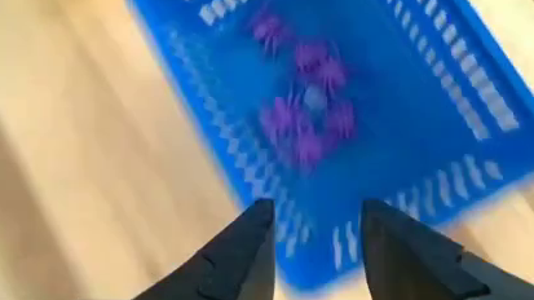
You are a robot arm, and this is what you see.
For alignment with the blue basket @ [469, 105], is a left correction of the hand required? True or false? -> False.
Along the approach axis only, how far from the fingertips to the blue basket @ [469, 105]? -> 0.083 m.
